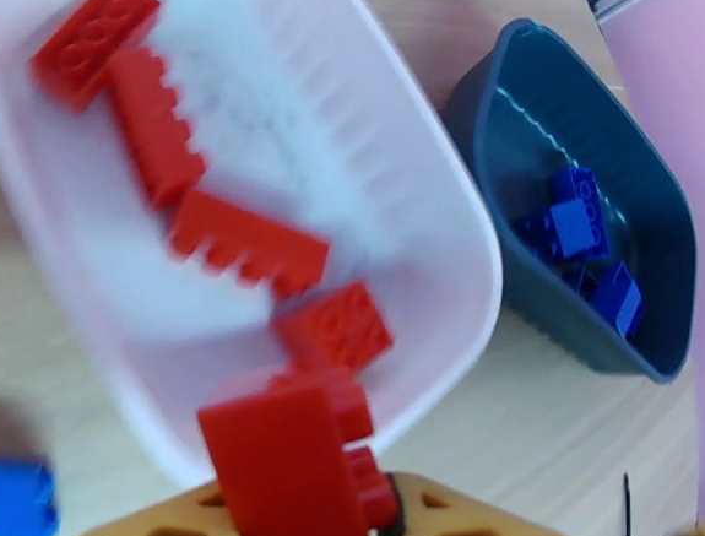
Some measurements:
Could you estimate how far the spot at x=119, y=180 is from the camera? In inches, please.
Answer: Depth: 8.0 in.
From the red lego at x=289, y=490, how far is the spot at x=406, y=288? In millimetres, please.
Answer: That's roughly 192 mm.
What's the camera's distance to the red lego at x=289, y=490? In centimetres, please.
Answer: Roughly 6.9 cm from the viewpoint.
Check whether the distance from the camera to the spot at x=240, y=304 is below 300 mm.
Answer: yes
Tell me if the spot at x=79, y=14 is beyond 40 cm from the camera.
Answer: no
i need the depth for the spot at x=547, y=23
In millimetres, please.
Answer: About 400 mm from the camera.
